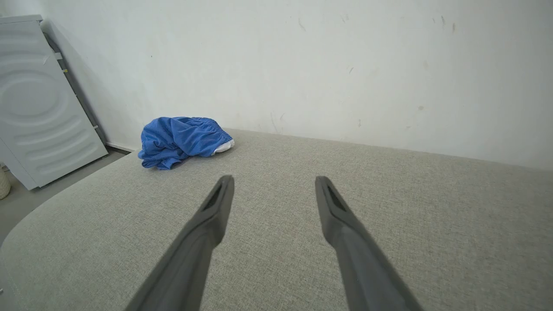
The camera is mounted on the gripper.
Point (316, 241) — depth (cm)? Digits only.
22.2
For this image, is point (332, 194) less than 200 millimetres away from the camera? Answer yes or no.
yes
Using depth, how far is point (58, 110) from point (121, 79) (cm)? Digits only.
61.6
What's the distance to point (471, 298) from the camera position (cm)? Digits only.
15.9
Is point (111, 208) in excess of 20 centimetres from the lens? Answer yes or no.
yes
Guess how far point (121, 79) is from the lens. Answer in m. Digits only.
1.007
